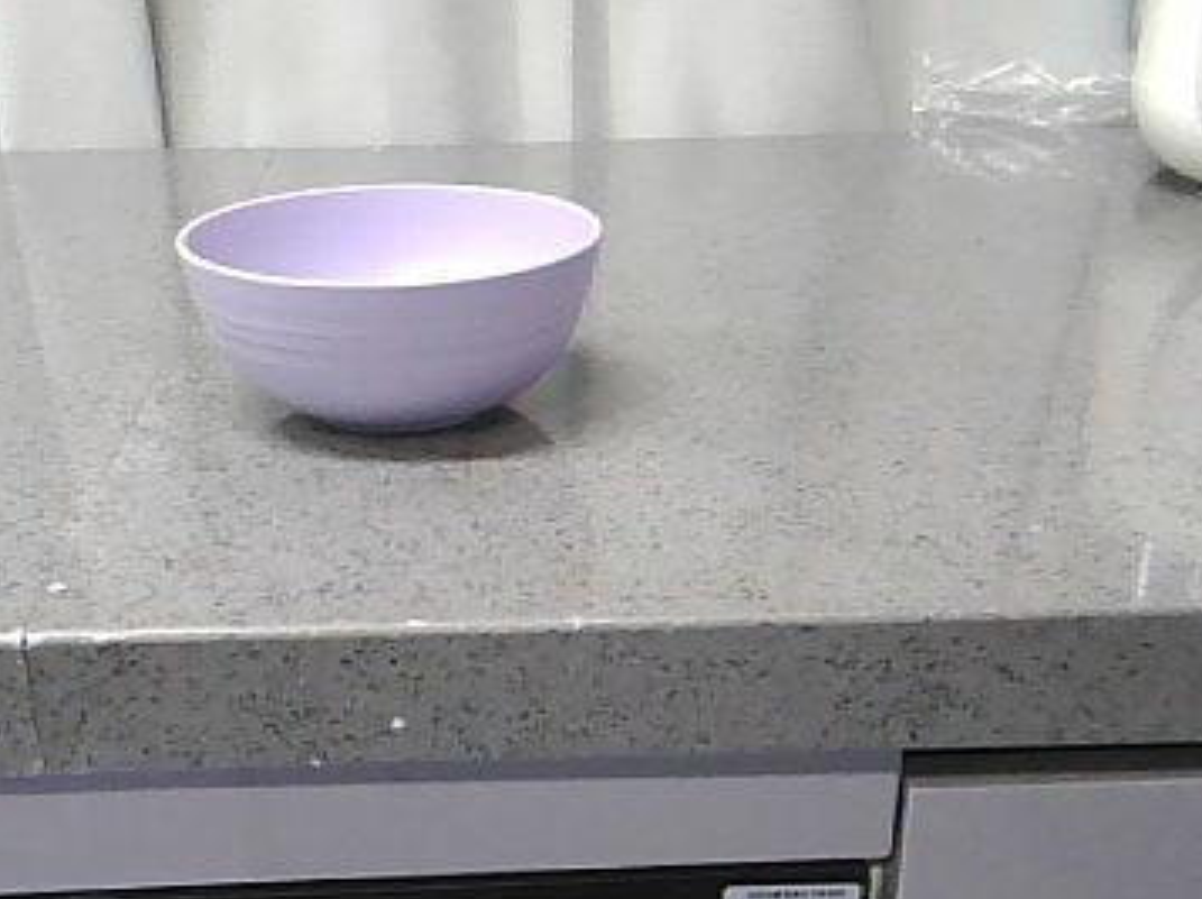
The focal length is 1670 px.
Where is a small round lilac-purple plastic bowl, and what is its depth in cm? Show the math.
Pixel: (409, 308)
Opposite edges: (200, 306), (584, 306)
Apparent size = 584 - 200 = 384 px
True size ≈ 11.7 cm
Distance = focal length × true size / apparent size = 1670 × 11.7 / 384 = 50.9 cm
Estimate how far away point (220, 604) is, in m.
0.427
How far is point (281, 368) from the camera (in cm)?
50.4
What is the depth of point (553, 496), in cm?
49.0
